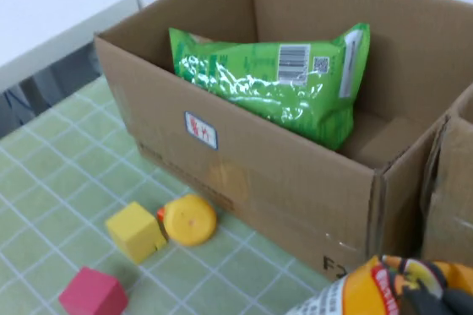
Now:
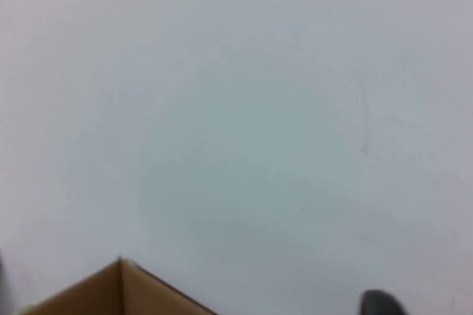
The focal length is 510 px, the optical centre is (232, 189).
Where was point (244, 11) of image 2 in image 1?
out of view
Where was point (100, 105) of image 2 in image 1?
out of view
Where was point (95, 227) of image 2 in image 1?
out of view
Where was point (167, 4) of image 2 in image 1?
out of view
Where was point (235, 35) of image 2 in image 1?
out of view
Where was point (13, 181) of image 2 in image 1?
out of view
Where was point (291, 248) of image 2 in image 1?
out of view
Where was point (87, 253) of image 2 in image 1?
out of view
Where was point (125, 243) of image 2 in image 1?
out of view
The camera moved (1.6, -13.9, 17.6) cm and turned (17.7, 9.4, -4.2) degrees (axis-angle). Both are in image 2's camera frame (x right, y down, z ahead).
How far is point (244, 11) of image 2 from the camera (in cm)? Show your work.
Same point in image 1: out of view, so can't triangulate
Depth ≈ 26.1 cm
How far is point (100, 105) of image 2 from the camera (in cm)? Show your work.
Same point in image 1: out of view, so can't triangulate
Depth ≈ 35.4 cm
